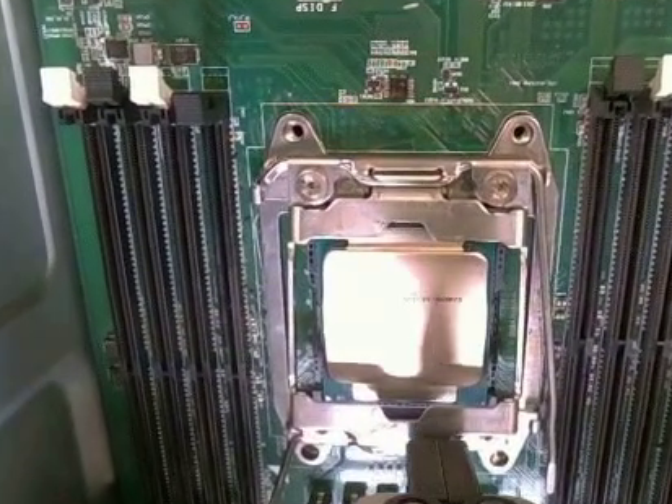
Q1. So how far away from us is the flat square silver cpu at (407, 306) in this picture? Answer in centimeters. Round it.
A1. 17 cm

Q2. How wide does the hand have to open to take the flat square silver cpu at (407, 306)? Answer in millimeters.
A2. 43 mm

